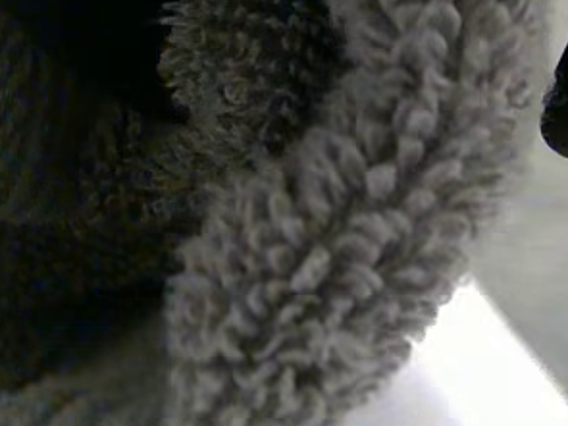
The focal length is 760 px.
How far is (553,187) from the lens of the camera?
1.715ft

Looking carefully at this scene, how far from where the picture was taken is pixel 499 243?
52.9 centimetres

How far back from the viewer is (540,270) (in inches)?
21.37

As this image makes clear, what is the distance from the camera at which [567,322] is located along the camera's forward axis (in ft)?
1.83

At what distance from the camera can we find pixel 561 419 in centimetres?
21.9
